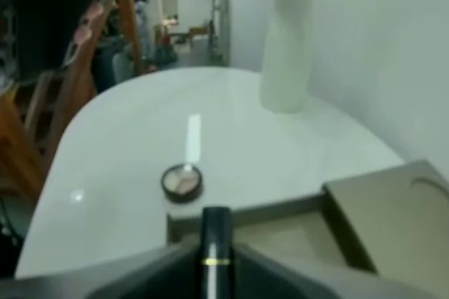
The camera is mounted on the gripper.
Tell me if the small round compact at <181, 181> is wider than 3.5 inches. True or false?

False.

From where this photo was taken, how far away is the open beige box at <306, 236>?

6.9 inches.

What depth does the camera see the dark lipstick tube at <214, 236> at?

4.4 inches.

